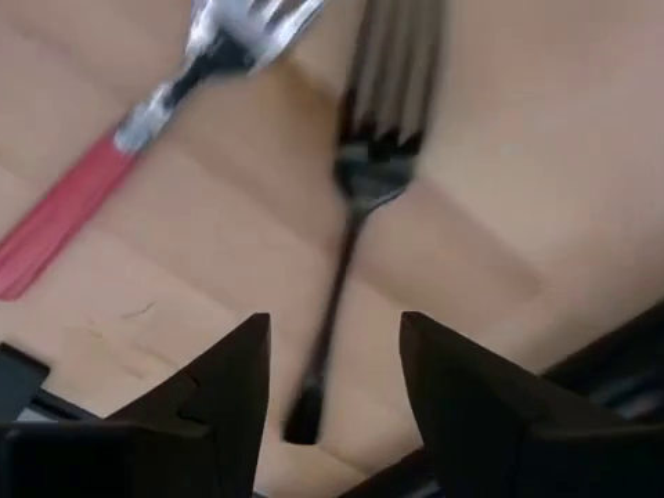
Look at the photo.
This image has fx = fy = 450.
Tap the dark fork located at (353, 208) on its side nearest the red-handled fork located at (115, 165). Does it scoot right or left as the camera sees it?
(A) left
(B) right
B
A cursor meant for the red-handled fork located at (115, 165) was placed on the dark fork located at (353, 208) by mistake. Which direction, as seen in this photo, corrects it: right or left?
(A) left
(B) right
A
